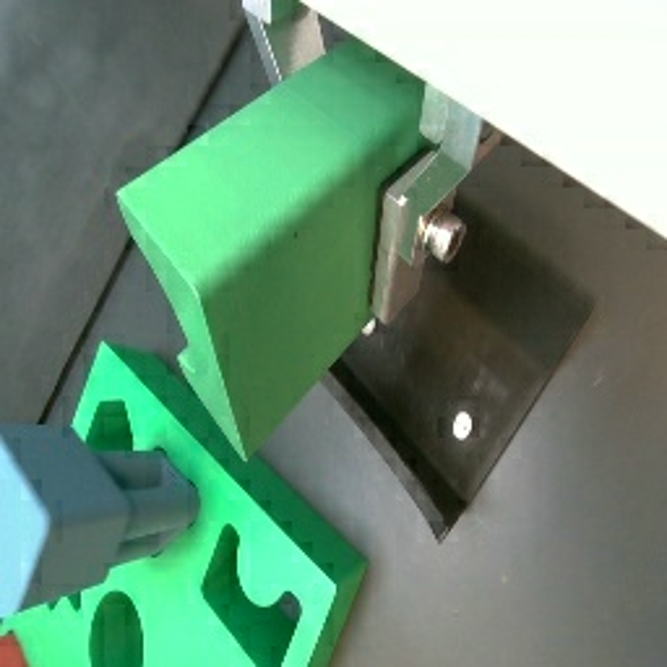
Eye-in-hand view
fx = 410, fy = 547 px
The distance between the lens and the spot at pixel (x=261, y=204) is 98 mm.
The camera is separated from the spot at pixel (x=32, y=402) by 399 mm.
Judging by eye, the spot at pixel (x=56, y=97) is 336 mm from the camera.
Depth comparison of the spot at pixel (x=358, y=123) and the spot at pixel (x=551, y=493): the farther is the spot at pixel (x=551, y=493).
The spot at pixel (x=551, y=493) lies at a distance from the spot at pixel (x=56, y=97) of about 423 mm.
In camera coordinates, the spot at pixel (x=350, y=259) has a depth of 125 mm.
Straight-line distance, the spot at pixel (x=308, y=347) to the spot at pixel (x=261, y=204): 43 mm.
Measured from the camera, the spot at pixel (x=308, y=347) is 130 mm away.
